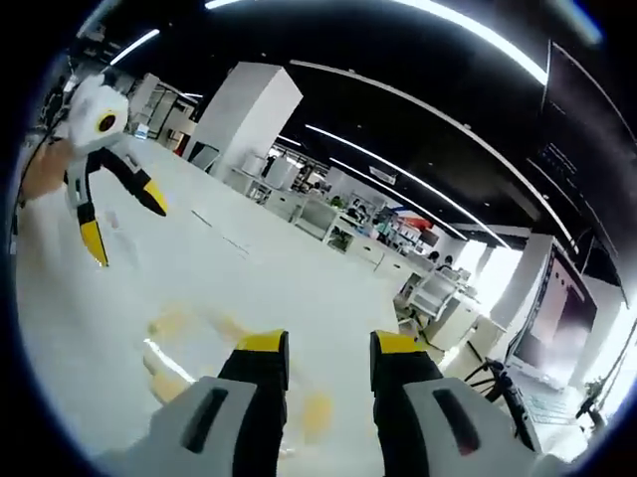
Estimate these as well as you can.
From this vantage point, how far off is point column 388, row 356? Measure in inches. 3.1in
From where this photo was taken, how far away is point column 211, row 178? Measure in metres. 1.116m
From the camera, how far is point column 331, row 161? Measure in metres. 4.578m
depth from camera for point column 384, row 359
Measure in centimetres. 7.8cm
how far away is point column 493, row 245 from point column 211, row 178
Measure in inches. 231.3in
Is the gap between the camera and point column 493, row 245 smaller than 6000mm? yep
